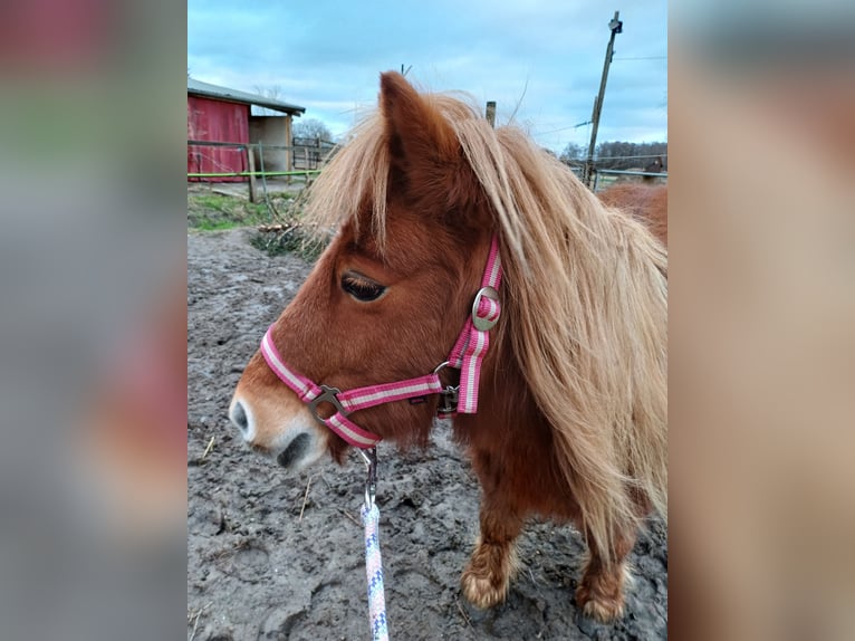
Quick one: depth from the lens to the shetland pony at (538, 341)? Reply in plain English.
The distance from the camera to the shetland pony at (538, 341) is 76.7 centimeters.

